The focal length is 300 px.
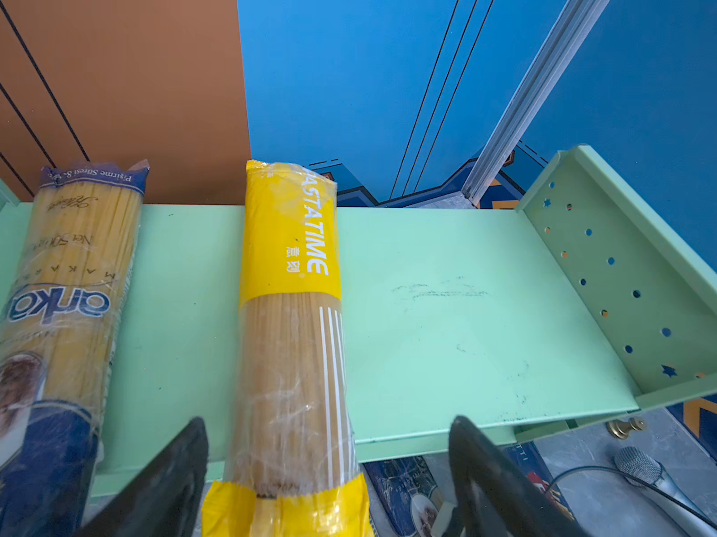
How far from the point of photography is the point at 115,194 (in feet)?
0.722

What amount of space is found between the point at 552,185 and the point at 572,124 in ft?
1.389

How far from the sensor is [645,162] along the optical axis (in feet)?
1.829

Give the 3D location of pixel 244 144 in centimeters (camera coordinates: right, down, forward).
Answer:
(-17.1, -17.4, 43.2)

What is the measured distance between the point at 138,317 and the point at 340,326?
5.69 inches

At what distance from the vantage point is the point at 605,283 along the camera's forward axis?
27.7 centimetres

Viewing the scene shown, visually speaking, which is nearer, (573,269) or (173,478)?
(173,478)

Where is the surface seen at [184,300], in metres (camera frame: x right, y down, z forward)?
(-0.131, 0.023, 0.215)

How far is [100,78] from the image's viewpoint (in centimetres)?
29.2

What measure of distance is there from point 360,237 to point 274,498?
20.0cm

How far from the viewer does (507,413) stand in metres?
0.222

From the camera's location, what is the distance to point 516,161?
0.750m

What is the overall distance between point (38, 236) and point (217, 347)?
0.467ft

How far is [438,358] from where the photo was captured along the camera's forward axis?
0.234 metres

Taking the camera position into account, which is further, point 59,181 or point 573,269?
point 573,269

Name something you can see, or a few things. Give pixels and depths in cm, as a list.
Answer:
- long yellow plastic spaghetti bag (289,242): 22.1 cm

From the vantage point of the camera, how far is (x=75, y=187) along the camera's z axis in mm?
209
